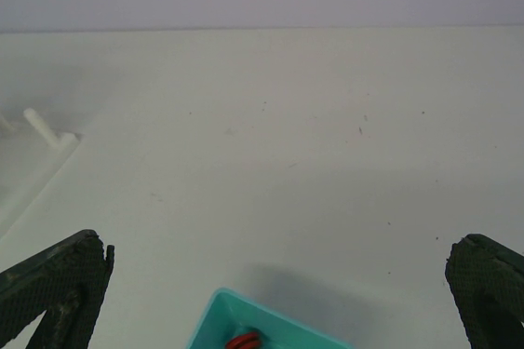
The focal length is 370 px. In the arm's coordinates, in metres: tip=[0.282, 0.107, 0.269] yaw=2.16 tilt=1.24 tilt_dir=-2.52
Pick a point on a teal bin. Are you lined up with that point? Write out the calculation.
Teal bin: at (231, 315)
Going straight down, the gripper lands: below the image
Gap right in the image: about -0.059 m
Gap up in the image: about 0.052 m
Image right, in the arm's axes = (cos(yaw), sin(yaw)) = (cos(2.16), sin(2.16)) = (-0.556, 0.831)
Image up, in the arm's axes = (-sin(yaw), cos(yaw)) = (-0.831, -0.556)
Move = gap right * image right + gap up * image up = -0.059 * (-0.556, 0.831) + 0.052 * (-0.831, -0.556) = (-0.010, -0.078) m
Target = tip + move = (0.282, 0.107) + (-0.010, -0.078) = (0.272, 0.029) m
Distance to move = sqrt((-0.010)^2 + (-0.078)^2) = 0.079 m
Lined up (within 0.02 m)? 0.079 >= 0.02, so no
